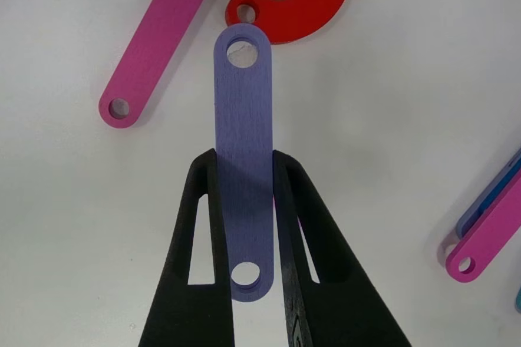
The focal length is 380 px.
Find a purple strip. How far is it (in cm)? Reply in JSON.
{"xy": [243, 118], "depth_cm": 11.9}
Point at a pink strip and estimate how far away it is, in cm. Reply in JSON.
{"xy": [157, 40], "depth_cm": 16.2}
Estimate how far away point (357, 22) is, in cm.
17.7
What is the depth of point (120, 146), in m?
0.173
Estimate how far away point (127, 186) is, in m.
0.177
